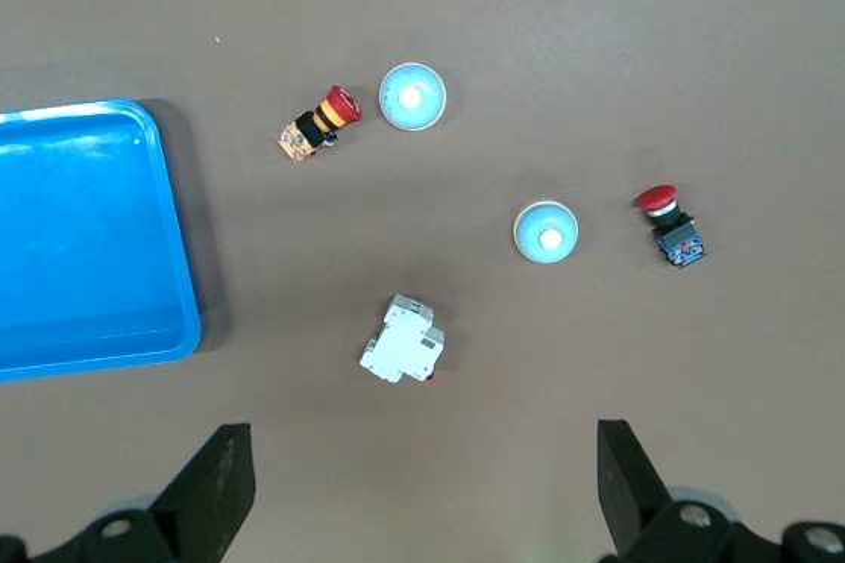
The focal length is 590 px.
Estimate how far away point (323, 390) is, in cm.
63.4
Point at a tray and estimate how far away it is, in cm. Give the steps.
Position in the image: (84, 289)
Endpoints: (58, 106), (89, 370)
Size in the image = √((89 − 58)² + (370 − 106)²) = 266 px
Real size ≈ 26.7 cm
Depth = focal length × real size ÷ size in the image = 590 × 26.7 ÷ 266 = 59.2 cm
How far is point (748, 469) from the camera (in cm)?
65.1
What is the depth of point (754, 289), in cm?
60.7
